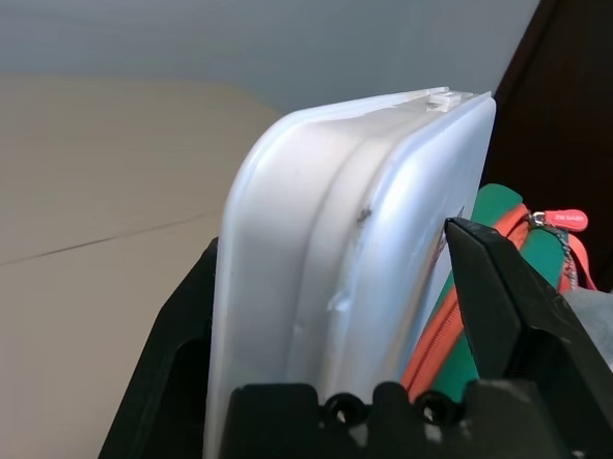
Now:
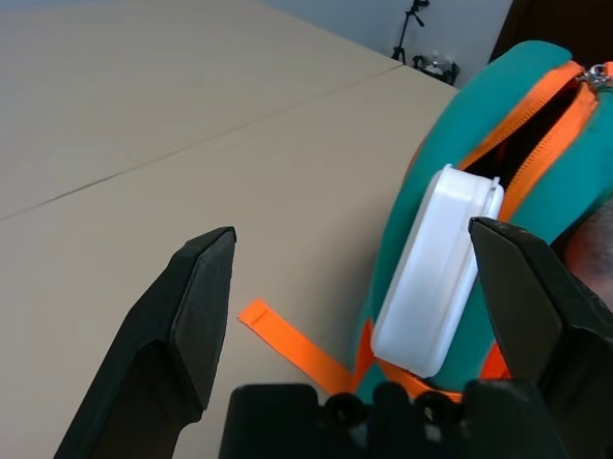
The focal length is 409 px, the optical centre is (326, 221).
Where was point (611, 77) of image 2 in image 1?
[547, 222]
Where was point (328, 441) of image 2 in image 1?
on the gripper
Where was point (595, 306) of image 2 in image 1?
on the gripper
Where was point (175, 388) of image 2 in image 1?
on the gripper
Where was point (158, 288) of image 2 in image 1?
on the gripper
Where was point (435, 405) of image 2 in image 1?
on the gripper
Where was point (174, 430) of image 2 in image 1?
on the gripper
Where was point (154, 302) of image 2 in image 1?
on the gripper
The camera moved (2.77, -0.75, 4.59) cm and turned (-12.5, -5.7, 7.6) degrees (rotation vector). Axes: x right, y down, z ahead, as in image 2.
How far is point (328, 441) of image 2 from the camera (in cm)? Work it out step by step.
In image 1: it moves with the camera, so can't triangulate
Depth by eye ~ 5.7 cm
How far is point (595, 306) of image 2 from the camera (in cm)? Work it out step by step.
In image 1: it moves with the camera, so can't triangulate
Depth by eye ~ 7.7 cm
